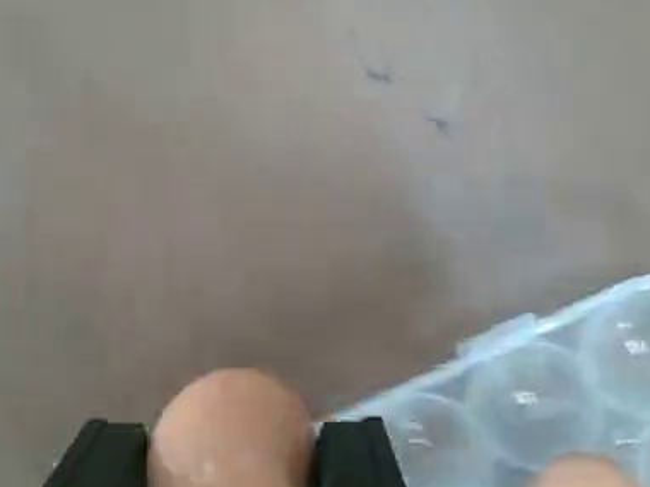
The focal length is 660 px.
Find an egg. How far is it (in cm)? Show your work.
Location: (231, 443)
Opposite edges: (147, 474), (307, 474)
Span in the image = 307 − 147 = 160 px
Real span ≈ 3.1 cm
Depth = focal length × real span / span in the image = 660 × 3.1 / 160 = 12.8 cm
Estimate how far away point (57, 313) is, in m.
0.317
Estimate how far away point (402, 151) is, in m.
0.282
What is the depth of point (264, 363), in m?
0.300
